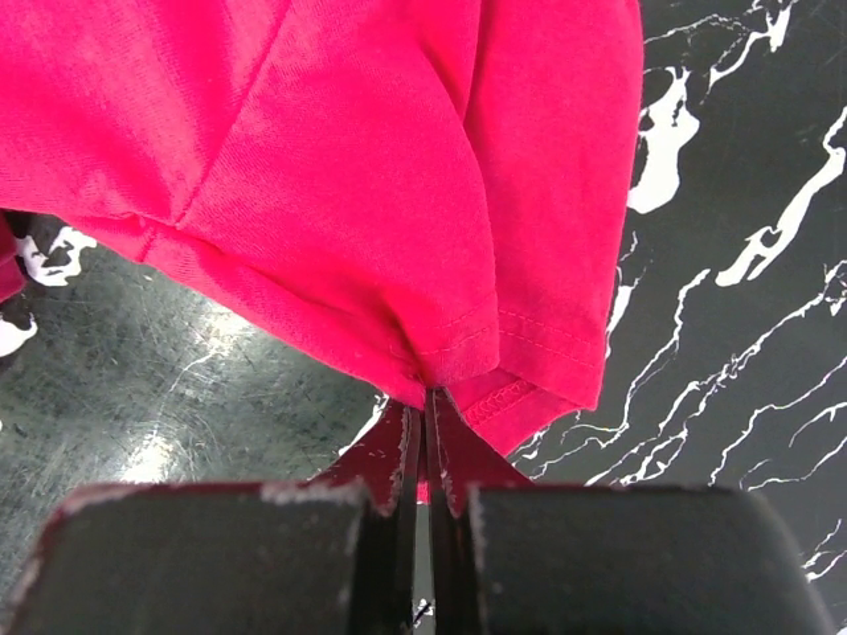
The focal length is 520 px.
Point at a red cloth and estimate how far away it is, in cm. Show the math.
Pixel: (389, 179)
Edge pixels: (74, 226), (621, 226)
Size in the image = 621 − 74 = 547 px
True size ≈ 15.0 cm
Distance = focal length × true size / size in the image = 520 × 15.0 / 547 = 14.3 cm
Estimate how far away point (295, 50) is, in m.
0.121
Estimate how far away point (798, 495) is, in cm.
21.9
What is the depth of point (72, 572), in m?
0.031
